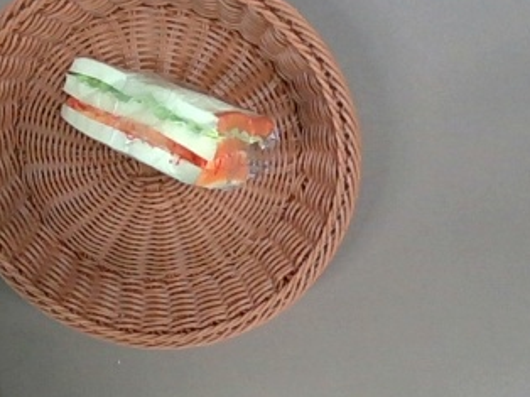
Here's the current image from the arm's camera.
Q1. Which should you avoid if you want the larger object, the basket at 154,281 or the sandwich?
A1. the sandwich

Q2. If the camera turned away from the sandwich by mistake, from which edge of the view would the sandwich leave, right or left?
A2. left

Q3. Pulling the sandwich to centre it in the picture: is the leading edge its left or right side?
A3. right

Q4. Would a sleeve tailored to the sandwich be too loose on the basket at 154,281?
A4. no

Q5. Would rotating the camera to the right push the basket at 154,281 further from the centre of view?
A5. yes

